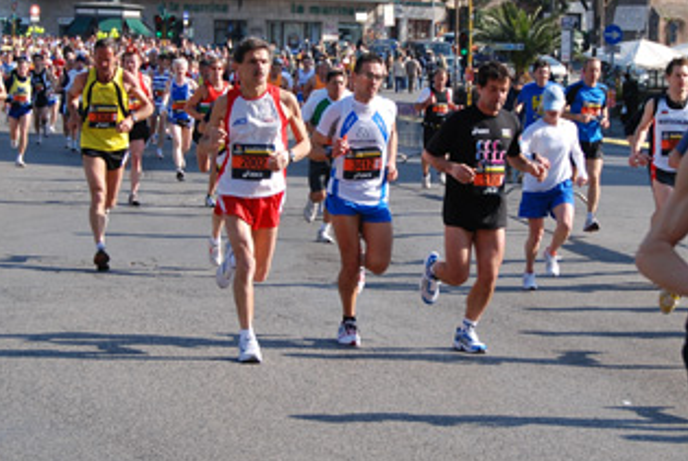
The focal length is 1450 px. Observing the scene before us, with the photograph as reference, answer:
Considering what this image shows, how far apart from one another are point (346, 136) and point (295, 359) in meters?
1.60

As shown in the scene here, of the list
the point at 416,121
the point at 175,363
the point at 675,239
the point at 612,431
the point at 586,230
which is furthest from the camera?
the point at 416,121

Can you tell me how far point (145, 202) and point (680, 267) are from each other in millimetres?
15368

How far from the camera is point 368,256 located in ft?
31.7

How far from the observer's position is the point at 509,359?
9.17 meters

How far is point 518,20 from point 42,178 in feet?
80.5

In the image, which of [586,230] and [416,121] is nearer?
[586,230]

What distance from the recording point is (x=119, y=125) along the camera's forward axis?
12.9m

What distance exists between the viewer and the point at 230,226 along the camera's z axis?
910 centimetres

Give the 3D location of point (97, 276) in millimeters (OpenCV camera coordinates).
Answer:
(-2086, 385, 12451)

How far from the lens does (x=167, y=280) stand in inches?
485

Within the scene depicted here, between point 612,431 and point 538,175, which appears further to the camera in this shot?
point 538,175

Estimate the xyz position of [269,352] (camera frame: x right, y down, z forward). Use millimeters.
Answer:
(-464, 766, 9201)

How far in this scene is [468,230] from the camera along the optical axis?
370 inches

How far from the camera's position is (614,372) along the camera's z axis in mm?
8848

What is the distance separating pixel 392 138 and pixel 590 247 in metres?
5.31

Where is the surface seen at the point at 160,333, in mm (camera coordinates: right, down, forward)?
(-1219, 681, 9791)

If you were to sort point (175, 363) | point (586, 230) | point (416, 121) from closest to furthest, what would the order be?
point (175, 363), point (586, 230), point (416, 121)

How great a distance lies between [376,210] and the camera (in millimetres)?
9584

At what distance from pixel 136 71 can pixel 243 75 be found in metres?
6.72

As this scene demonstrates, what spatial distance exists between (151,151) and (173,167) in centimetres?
336

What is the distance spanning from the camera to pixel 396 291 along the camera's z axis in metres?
11.9

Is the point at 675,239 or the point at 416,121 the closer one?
the point at 675,239
